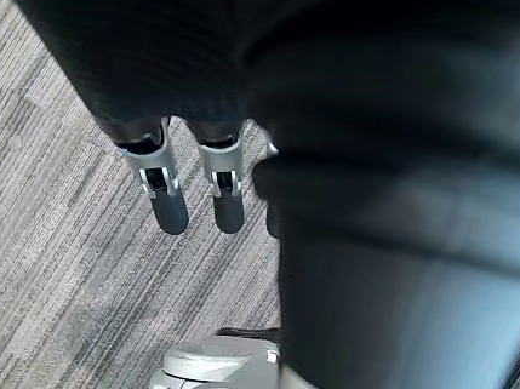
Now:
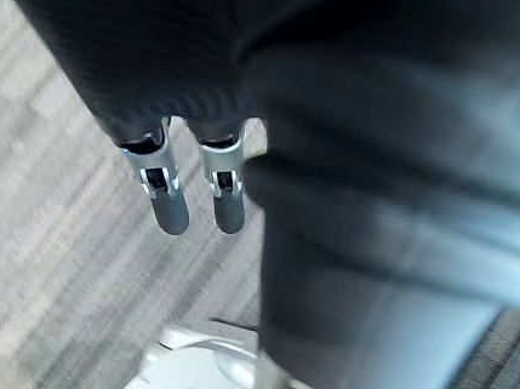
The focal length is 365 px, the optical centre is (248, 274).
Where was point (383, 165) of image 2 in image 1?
on the gripper
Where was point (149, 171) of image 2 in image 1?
on the gripper
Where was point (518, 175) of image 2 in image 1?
moved
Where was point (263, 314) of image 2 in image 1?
on the gripper
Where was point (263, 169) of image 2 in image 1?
on the gripper
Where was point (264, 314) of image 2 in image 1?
on the gripper
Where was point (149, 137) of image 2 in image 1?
on the gripper
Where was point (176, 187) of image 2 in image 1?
on the gripper
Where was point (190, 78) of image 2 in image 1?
on the gripper
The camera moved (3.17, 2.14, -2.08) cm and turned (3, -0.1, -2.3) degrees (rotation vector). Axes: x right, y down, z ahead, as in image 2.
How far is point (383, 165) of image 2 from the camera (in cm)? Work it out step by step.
Same point in image 1: it moves with the camera, so can't triangulate
Estimated depth ≈ 4.9 cm
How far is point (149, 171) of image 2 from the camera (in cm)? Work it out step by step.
Same point in image 1: it moves with the camera, so can't triangulate
Estimated depth ≈ 14.7 cm
